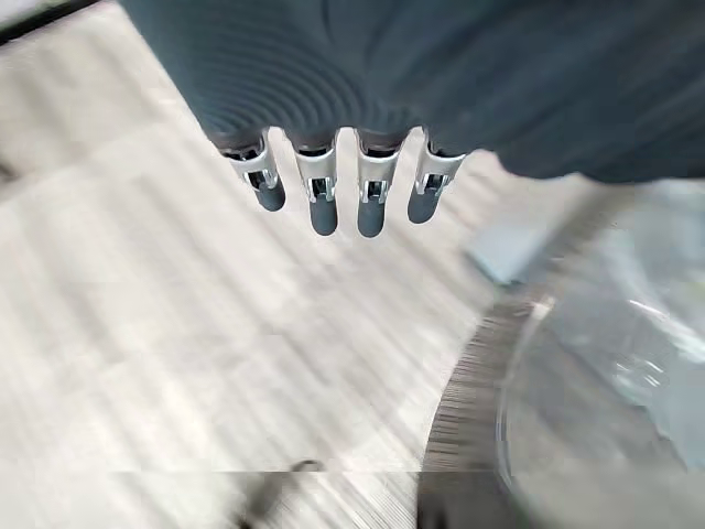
Along the camera's viewing axis, the spot at <523, 129> is 88 mm out.
The distance between the lens and the spot at <123, 276> is 549 mm.
The z-distance from the camera to the spot at <336, 127> is 123 mm.
